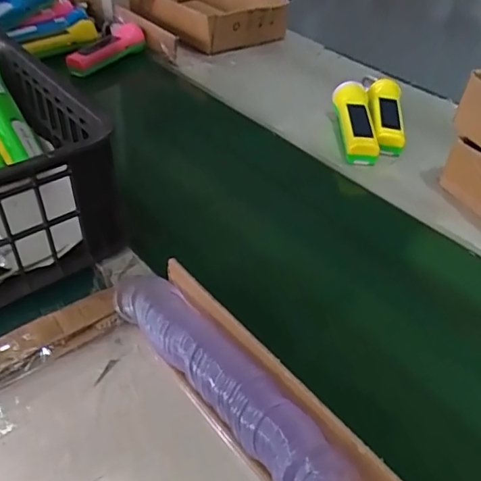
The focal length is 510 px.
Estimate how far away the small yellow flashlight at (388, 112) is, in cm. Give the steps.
Endpoints: (382, 78), (390, 155)
True span ≈ 11.5 cm
Span in pixels = √((390 − 382)² + (155 − 78)²) = 77 px
Depth = focal length × true span ÷ span in pixels = 510 × 11.5 ÷ 77 = 76.2 cm
